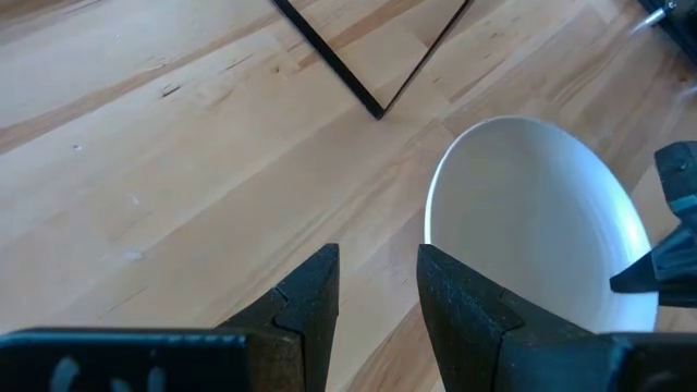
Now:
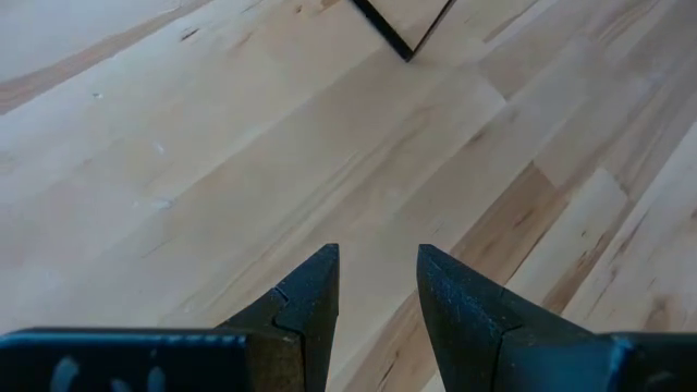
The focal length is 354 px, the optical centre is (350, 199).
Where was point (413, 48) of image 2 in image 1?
[384, 107]
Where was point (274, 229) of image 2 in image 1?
[245, 280]
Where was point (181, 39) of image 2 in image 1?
[162, 96]
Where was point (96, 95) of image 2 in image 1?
[75, 148]
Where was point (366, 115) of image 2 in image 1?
[338, 170]
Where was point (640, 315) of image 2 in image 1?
hidden
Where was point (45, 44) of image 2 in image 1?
[28, 98]
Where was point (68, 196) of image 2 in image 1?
[36, 248]
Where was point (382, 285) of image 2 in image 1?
[350, 337]
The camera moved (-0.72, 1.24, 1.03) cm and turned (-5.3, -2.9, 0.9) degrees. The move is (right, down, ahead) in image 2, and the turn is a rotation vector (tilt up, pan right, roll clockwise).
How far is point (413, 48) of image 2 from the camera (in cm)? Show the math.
In image 1: (384, 107)
Lens distortion: small
With the camera's turn undone = (384, 107) rotated by (5.3, 2.9, -0.9) degrees = (402, 70)
Shift in y = 70 - 48 = 22 px
Pixels from centre = 70 - 199 = -129 px
Depth = (focal length · move down - pixels from centre · move ahead) / shift = (354 · 1.24 - (-129) · 1.03) / 22 = (438.96 - (-132.87)) / 22 = 571.83 / 22 = 26.0 cm
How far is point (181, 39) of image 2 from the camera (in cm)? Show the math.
In image 1: (162, 96)
Lens distortion: small
With the camera's turn undone = (162, 96) rotated by (5.3, 2.9, -0.9) degrees = (177, 65)
Shift in y = 65 - 39 = 26 px
Pixels from centre = 65 - 199 = -134 px
Depth = (focal length · move down - pixels from centre · move ahead) / shift = (354 · 1.24 - (-134) · 1.03) / 26 = (438.96 - (-138.02)) / 26 = 576.98 / 26 = 22.2 cm
